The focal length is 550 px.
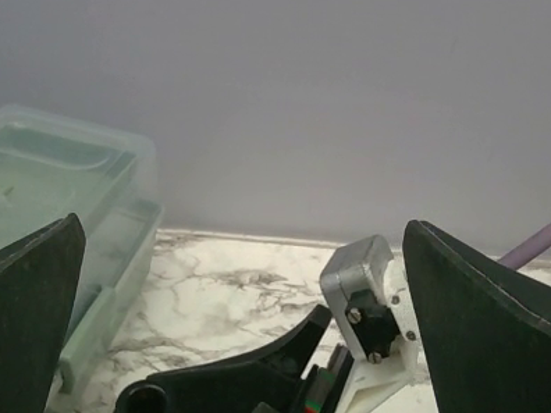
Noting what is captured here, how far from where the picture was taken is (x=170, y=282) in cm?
72.7

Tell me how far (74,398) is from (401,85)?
1.716ft

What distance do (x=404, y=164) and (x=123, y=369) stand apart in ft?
1.492

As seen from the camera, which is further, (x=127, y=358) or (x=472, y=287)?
(x=127, y=358)

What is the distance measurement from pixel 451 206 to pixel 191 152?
39.6cm

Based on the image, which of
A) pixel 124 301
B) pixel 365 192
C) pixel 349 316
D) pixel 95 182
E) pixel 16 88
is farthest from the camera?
pixel 365 192

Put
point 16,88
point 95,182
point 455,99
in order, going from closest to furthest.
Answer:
1. point 95,182
2. point 16,88
3. point 455,99

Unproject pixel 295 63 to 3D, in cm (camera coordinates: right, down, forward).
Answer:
(2.5, -18.0, 67.3)

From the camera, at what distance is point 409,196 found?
811 mm

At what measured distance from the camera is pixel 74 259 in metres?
0.143

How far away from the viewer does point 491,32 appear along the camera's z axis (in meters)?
0.661

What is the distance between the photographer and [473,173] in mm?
791

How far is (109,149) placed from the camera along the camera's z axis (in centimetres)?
58.8

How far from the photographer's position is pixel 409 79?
696mm

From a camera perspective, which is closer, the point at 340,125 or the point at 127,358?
the point at 127,358

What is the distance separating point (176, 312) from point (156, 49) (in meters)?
0.326

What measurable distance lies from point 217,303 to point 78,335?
0.257 meters

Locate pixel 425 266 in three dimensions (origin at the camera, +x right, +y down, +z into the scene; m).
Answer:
(0.036, 0.014, 0.133)

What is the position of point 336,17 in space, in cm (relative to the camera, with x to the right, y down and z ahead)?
(7.3, -22.7, 64.0)

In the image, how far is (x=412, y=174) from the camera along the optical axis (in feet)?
2.581

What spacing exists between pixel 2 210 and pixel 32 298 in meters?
0.408

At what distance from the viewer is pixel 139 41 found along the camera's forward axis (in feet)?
2.119

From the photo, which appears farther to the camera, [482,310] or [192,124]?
[192,124]
